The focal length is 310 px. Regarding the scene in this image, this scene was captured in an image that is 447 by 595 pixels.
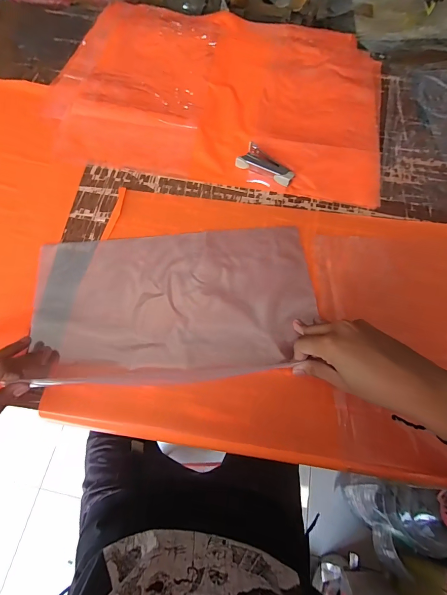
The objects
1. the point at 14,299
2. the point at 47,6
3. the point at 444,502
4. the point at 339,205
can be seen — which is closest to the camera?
the point at 14,299

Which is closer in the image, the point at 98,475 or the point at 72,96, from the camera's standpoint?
the point at 72,96

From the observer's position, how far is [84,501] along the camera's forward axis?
559 mm

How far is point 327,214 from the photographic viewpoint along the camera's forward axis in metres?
0.457

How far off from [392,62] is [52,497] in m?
1.600

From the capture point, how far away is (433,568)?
0.886 m

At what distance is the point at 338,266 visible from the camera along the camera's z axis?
430mm

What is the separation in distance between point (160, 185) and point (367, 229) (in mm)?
318

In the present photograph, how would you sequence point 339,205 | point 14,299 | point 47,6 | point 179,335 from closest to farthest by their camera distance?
point 179,335 < point 14,299 < point 339,205 < point 47,6

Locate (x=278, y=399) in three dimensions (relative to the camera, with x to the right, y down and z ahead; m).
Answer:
(0.063, 0.118, 0.371)

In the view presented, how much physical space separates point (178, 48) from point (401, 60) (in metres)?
0.455

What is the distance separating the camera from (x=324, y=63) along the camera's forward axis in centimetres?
59.0

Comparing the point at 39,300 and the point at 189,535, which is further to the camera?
the point at 189,535

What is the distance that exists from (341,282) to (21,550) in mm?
1332

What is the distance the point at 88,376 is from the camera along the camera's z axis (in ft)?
1.137

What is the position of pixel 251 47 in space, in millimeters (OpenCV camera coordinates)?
(54, -501, 583)

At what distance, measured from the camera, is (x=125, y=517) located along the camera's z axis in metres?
0.518

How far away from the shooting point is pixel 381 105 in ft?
1.798

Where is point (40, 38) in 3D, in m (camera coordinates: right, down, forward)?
(-0.373, -0.530, 0.584)

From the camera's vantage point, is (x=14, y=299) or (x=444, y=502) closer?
(x=14, y=299)

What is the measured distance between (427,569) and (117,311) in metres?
1.105

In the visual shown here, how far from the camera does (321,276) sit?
0.421 m

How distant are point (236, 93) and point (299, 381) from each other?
19.76 inches
